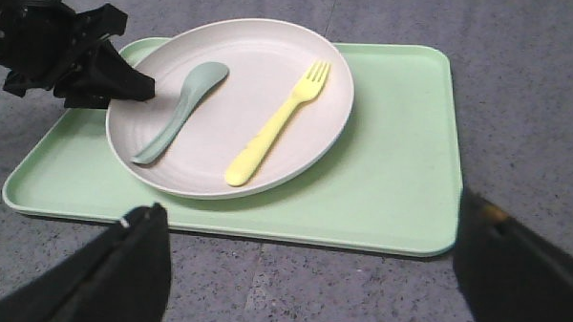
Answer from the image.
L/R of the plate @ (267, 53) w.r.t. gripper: left
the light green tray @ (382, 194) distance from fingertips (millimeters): 266
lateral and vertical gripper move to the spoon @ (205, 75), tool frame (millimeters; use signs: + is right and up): -105, -73
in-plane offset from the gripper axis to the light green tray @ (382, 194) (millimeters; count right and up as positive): 61, -124
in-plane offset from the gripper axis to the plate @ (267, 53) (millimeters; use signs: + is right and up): -42, -56
